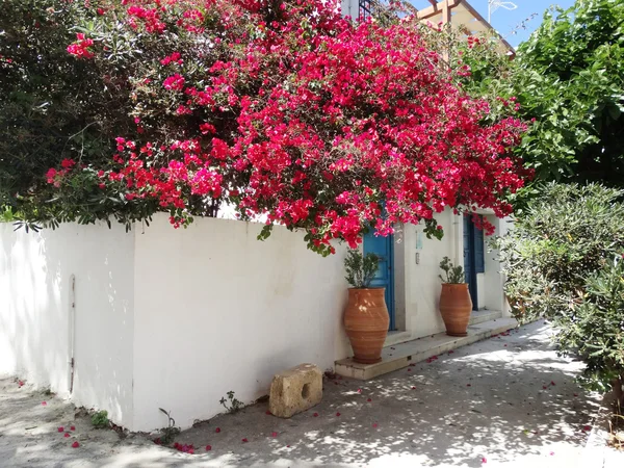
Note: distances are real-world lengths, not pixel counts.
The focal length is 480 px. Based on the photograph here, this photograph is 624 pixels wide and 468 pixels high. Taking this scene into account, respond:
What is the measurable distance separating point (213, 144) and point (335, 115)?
1002 millimetres

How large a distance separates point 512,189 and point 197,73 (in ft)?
9.74

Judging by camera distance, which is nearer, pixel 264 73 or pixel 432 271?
pixel 264 73

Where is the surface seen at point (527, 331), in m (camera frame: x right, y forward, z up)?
(4.32, 9.70, -1.95)

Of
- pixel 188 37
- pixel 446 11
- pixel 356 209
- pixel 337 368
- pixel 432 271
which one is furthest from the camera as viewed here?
pixel 446 11

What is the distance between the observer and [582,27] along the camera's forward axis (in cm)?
458

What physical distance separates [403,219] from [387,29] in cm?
280

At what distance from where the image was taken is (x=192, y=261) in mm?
4371

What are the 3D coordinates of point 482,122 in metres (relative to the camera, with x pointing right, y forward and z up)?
(1.69, 4.81, 1.11)

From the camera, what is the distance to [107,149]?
3893 millimetres

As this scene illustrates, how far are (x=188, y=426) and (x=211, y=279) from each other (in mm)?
1317

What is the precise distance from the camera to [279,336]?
5246 mm

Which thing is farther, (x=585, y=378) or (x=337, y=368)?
(x=337, y=368)

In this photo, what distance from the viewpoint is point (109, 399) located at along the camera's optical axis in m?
4.13

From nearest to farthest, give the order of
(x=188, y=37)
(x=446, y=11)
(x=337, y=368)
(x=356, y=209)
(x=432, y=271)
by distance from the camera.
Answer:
(x=356, y=209), (x=188, y=37), (x=337, y=368), (x=432, y=271), (x=446, y=11)

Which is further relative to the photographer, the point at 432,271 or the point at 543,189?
the point at 432,271

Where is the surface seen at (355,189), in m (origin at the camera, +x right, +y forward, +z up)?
(0.34, 3.82, 0.35)

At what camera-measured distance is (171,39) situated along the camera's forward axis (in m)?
4.13

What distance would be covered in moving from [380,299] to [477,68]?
294 centimetres

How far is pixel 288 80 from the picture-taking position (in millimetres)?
3959

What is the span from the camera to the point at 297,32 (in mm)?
4395

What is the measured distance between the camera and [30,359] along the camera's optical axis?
5293mm

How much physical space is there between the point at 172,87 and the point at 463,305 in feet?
20.0
